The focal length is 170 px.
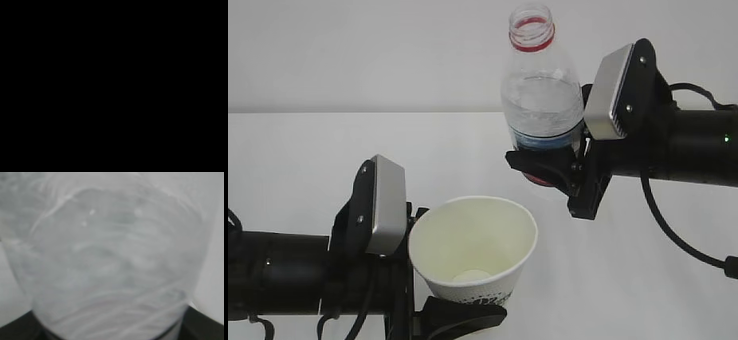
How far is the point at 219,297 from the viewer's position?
39.4 cm

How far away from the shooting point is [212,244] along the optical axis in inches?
15.57

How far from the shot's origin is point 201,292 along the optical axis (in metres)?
0.435

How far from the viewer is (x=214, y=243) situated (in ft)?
1.287

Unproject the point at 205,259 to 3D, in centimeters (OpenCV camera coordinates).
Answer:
(22.1, 2.3, 41.2)

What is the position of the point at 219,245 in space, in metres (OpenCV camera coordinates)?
(0.236, -0.010, 0.385)

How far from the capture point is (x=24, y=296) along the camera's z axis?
1.011 ft

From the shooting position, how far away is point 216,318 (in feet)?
1.323

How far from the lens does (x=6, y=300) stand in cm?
29.3

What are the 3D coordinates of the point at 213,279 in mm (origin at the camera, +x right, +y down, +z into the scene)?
(235, 69, 403)

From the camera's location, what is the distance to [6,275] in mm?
331

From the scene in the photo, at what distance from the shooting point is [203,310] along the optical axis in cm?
43.2
